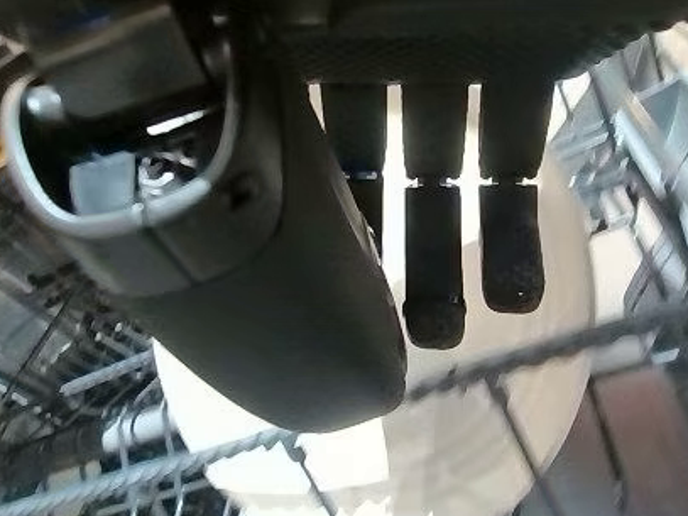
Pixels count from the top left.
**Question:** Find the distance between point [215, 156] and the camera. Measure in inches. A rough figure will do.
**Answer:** 2 in

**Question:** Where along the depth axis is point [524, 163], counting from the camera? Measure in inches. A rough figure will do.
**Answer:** 5 in

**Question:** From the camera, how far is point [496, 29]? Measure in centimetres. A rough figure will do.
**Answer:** 6 cm

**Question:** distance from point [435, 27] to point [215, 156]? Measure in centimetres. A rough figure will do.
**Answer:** 3 cm

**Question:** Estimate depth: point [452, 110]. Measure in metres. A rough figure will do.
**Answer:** 0.12 m

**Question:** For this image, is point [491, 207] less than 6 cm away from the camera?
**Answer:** no

